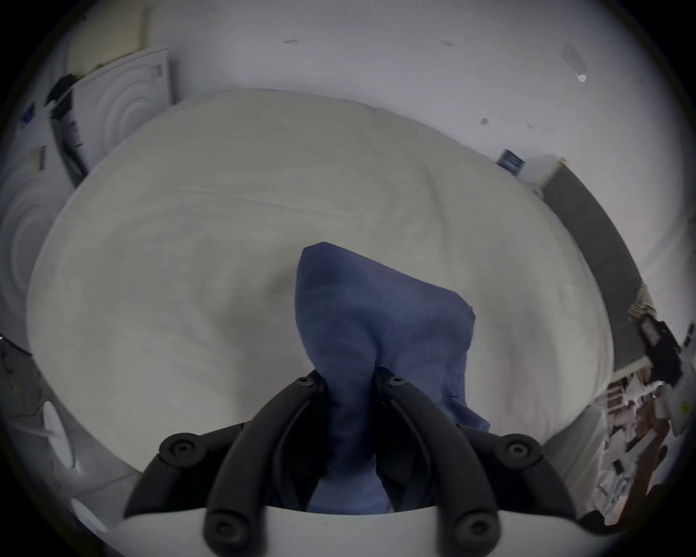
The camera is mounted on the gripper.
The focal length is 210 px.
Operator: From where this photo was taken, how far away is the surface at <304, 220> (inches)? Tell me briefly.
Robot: From where the picture was taken, the surface at <304, 220> is about 10.4 inches away.
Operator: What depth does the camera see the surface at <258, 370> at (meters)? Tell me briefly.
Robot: From the viewpoint of this photo, the surface at <258, 370> is 0.171 meters away.
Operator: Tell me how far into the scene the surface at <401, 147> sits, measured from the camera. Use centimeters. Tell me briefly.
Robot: In camera coordinates, the surface at <401, 147> has a depth of 48.0 centimeters.
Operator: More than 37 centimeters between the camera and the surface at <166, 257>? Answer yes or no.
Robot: no
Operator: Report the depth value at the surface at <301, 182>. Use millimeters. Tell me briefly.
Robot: From where the picture was taken, the surface at <301, 182> is about 301 millimeters away.
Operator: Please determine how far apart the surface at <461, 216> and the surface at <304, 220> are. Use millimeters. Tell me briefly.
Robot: Measured in 3D, the distance from the surface at <461, 216> to the surface at <304, 220> is 319 millimeters.
